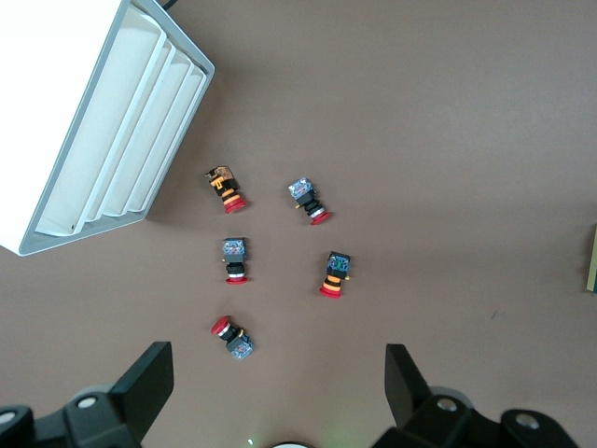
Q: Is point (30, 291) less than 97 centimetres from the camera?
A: Yes
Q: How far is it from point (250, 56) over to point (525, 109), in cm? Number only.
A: 46.5
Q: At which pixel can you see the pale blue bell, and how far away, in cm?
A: Pale blue bell not found
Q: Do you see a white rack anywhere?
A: Yes
